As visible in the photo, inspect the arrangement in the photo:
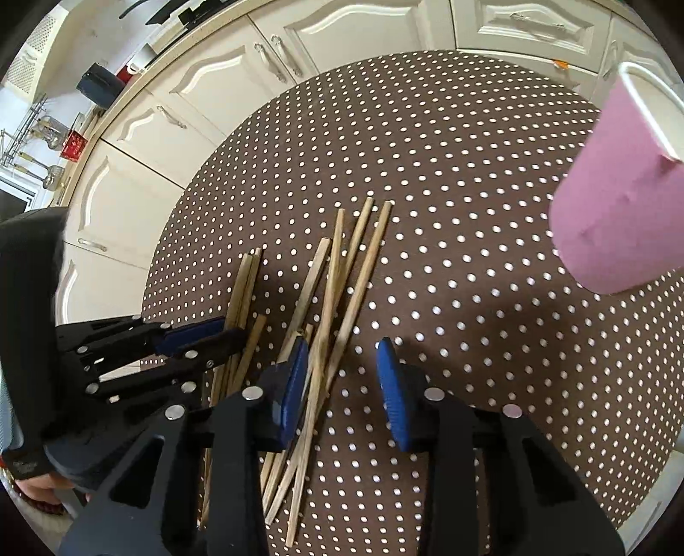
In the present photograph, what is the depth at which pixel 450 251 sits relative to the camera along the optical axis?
0.14 metres

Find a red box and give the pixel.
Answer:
(72, 145)

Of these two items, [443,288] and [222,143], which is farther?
[222,143]

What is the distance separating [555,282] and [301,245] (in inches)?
6.42

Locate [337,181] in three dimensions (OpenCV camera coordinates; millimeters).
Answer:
(-2, -68, 177)

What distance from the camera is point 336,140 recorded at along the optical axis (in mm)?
187

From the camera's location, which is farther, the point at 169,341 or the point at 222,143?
the point at 222,143

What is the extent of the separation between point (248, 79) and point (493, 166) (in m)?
0.66

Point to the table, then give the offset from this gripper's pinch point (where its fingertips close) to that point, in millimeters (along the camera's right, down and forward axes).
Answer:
(470, 170), offset (83, -106, 16)

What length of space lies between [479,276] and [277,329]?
5.04 inches

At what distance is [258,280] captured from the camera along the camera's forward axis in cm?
18.1

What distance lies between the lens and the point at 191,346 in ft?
0.40

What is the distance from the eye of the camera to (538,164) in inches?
5.08

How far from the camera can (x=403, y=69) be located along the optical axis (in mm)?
185

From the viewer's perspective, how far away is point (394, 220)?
15.7cm

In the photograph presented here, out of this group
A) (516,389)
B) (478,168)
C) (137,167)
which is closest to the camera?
(516,389)

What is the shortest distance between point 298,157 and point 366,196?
7.4cm

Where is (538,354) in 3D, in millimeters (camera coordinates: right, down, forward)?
(108, 41, 110)

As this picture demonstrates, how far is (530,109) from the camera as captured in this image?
13.7 centimetres
